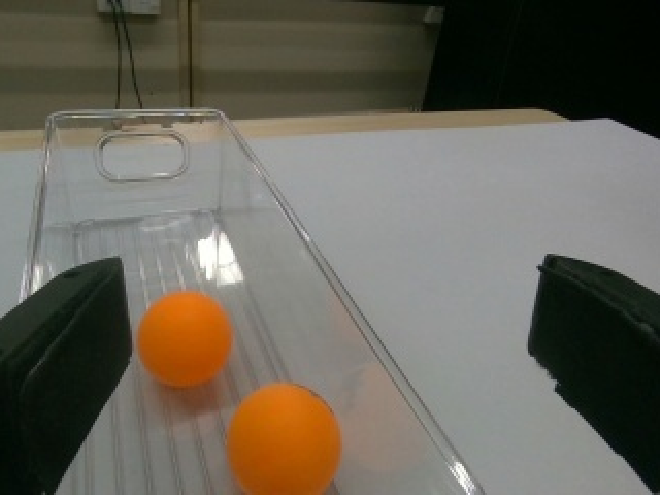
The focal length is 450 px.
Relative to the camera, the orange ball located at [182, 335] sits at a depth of 179 mm.
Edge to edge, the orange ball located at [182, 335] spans 38 mm.
